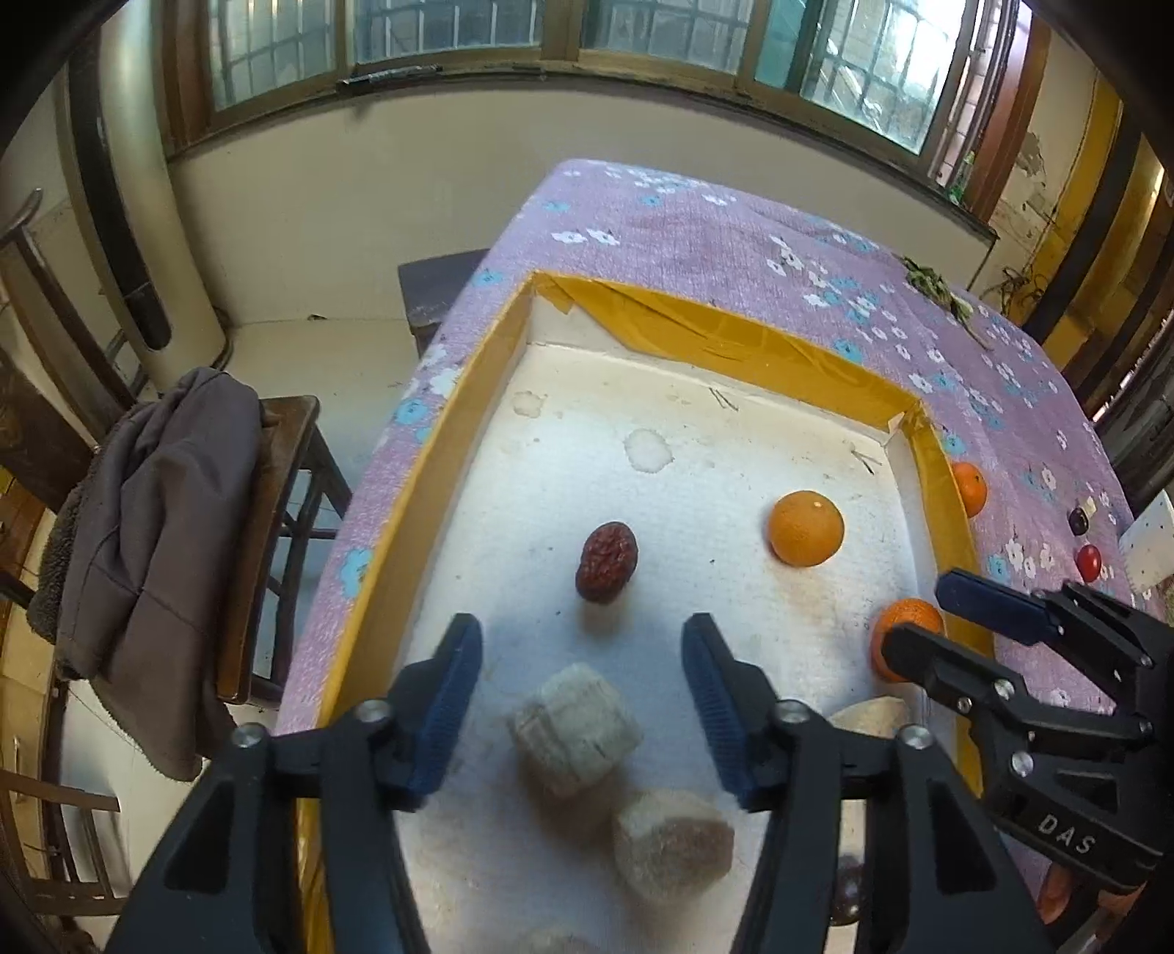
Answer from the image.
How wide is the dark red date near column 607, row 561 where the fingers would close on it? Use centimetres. 2.0 cm
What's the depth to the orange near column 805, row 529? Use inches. 6.3 in
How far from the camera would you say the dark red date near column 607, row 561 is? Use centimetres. 14.9 cm
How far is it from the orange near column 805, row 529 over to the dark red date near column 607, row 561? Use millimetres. 80 mm
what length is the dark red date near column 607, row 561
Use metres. 0.030 m
